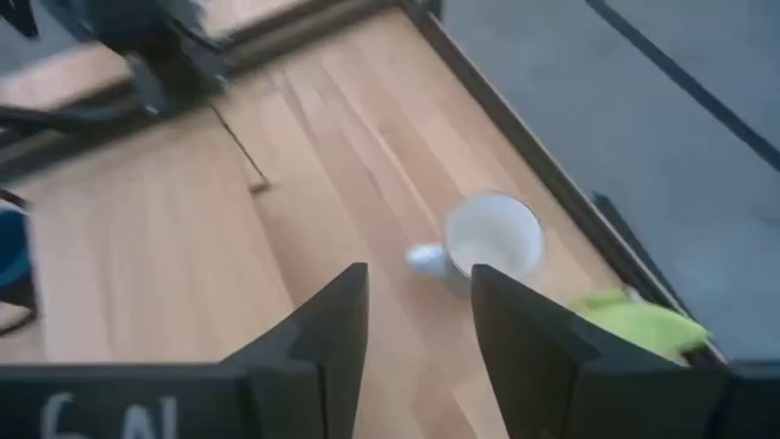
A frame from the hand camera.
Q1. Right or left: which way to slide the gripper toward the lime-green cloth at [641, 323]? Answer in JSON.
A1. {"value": "right"}

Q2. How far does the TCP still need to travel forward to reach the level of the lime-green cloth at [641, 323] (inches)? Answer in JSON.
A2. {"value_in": 10.0}

